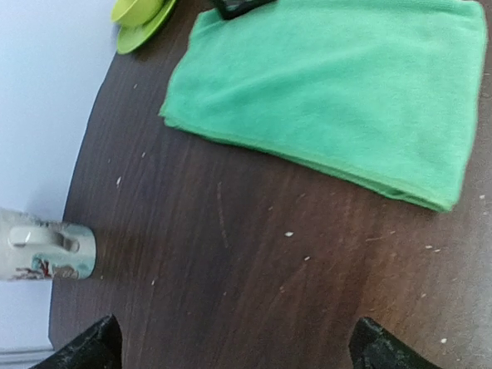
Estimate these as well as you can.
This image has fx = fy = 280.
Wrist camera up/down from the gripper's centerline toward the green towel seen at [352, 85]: up
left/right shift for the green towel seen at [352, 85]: right by 0.08 m
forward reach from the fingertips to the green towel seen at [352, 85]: 0.12 m
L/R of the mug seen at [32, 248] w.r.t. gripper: left
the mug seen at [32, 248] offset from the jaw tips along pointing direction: 0.15 m
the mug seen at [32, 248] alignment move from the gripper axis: left by 0.23 m / down by 0.08 m
